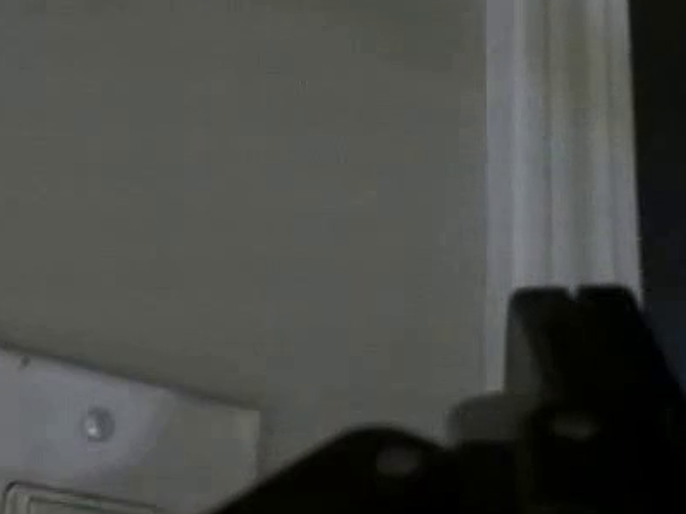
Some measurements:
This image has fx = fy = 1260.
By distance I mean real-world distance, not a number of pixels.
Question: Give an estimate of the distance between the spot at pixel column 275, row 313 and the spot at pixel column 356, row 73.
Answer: 3.1 inches.

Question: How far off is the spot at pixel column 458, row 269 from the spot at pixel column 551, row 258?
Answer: 1.2 inches.

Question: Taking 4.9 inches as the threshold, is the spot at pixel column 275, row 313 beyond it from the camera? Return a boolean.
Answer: True

